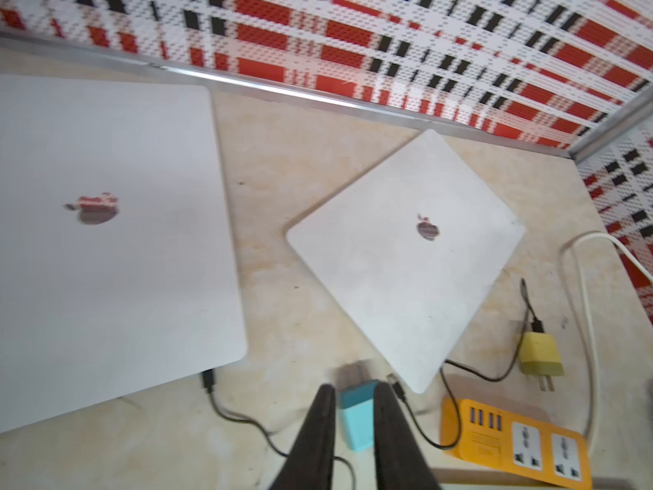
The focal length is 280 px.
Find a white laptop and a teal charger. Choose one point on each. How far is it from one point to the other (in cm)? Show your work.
White laptop: pixel (98, 301), depth ≈ 22.2 cm
Teal charger: pixel (357, 419), depth ≈ 23.5 cm
Difference in the image plane ≈ 23.0 cm
Depth difference = 23.5 - 22.2 = 1.3 cm
Total distance = √(difference in the image plane² + depth difference²) = √(23.0² + 1.3²) = 23.0 cm
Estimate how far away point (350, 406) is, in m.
0.238
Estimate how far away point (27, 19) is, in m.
0.323
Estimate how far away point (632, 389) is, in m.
0.379
